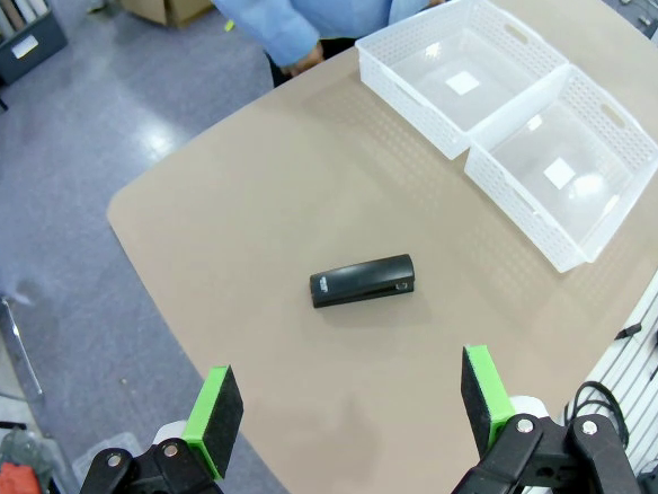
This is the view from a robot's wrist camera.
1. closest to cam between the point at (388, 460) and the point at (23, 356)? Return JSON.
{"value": "point at (388, 460)"}
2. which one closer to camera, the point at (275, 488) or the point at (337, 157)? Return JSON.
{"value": "point at (337, 157)"}
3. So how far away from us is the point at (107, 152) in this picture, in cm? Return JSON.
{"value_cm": 168.7}
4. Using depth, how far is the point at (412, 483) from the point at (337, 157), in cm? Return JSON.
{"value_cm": 42.0}
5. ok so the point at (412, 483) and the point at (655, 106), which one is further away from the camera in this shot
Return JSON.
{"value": "point at (655, 106)"}
